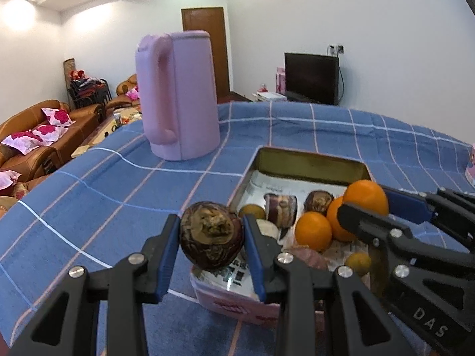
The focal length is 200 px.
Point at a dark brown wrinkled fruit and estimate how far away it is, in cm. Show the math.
Location: (211, 235)
Opposite edges: (187, 258), (231, 212)
Span in the image = √((231 - 187)² + (258 - 212)²) = 64 px
True span ≈ 3.4 cm
Distance from the camera = focal length · true span / span in the image = 200 · 3.4 / 64 = 10.6 cm
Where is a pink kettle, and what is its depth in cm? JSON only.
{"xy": [174, 64], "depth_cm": 26.8}
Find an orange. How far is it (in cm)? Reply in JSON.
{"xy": [312, 229], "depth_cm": 15.7}
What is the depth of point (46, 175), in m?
1.374
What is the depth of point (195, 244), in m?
0.100
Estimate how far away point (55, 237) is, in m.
0.183
